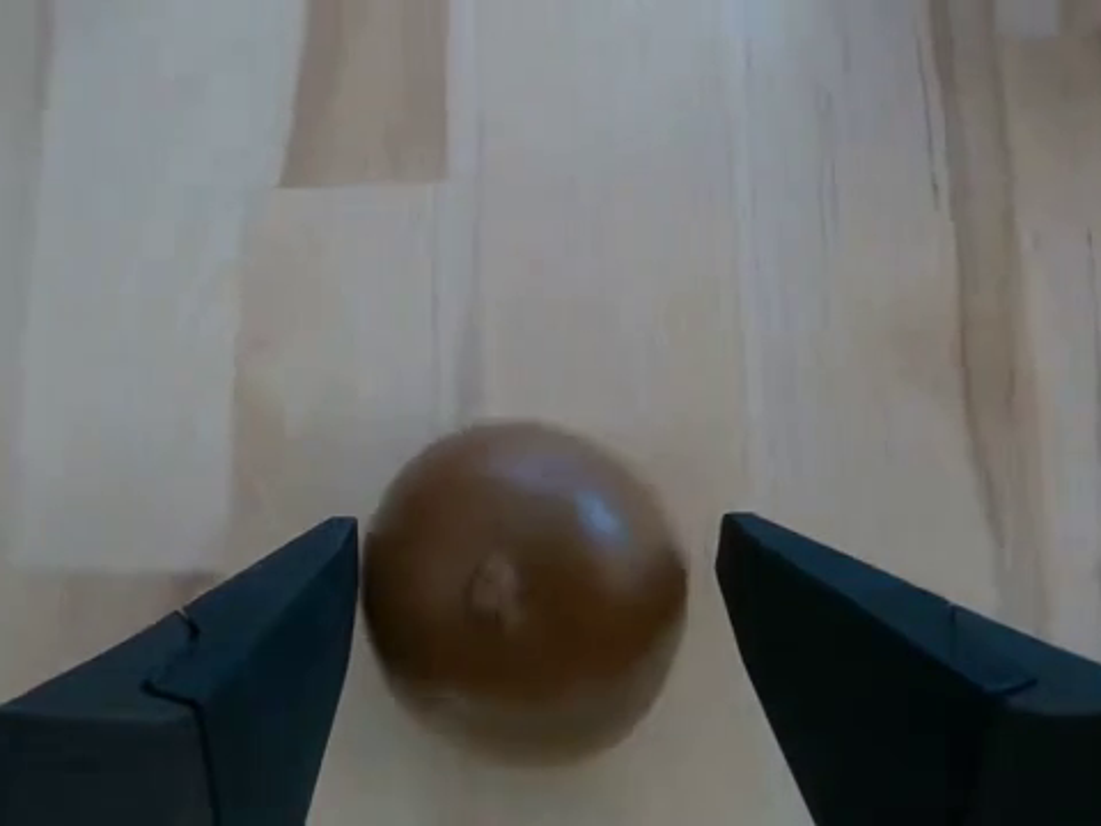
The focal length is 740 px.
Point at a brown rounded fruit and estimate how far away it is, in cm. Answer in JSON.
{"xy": [526, 583], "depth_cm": 8.5}
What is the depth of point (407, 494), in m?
0.096
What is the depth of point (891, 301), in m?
0.119
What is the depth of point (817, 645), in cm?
8.1
